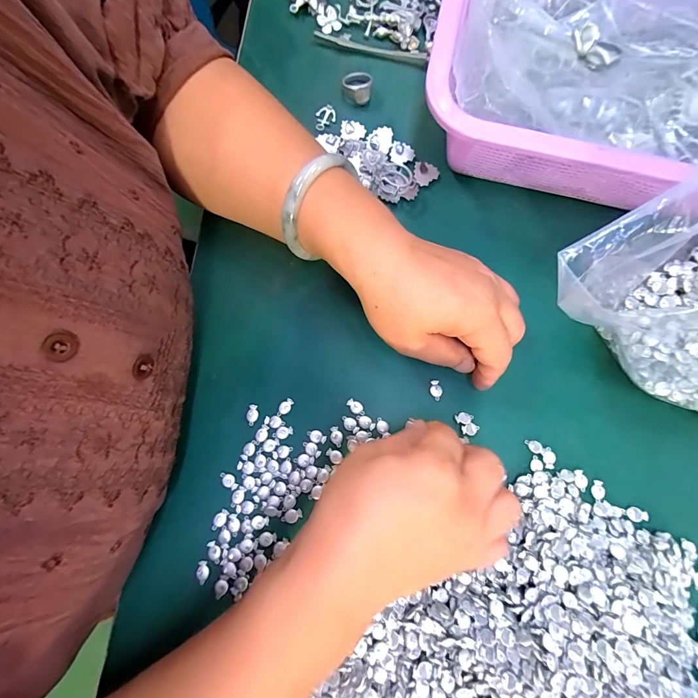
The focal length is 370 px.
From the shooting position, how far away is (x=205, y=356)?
27.2 centimetres

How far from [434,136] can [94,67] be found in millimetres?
228

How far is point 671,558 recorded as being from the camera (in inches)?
9.50

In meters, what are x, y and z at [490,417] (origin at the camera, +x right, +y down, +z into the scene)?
(0.102, 0.049, 0.267)

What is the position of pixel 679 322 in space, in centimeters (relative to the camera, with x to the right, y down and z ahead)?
(20.8, -1.7, 23.1)

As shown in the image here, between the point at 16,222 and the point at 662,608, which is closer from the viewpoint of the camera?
the point at 16,222

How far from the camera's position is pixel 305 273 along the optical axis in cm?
27.9

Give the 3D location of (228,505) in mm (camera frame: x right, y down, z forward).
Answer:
(-83, 106, 255)

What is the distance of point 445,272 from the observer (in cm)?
20.5

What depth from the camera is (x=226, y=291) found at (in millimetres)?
279

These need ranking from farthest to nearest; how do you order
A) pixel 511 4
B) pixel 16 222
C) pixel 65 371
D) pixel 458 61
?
1. pixel 511 4
2. pixel 458 61
3. pixel 65 371
4. pixel 16 222

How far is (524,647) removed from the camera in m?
0.223

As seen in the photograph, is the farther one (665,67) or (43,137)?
(665,67)

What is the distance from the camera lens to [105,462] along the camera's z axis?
18.3 centimetres

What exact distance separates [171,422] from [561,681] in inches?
10.64

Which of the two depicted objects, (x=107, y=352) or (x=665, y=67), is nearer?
(x=107, y=352)

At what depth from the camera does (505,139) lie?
0.208 m

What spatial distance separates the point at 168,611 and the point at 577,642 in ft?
0.822

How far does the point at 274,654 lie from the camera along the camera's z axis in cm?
16.4

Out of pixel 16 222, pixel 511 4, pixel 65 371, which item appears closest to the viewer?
pixel 16 222

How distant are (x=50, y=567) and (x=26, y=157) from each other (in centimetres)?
17.3

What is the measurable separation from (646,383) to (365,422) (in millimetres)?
181

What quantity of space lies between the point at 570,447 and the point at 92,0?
1.230 ft
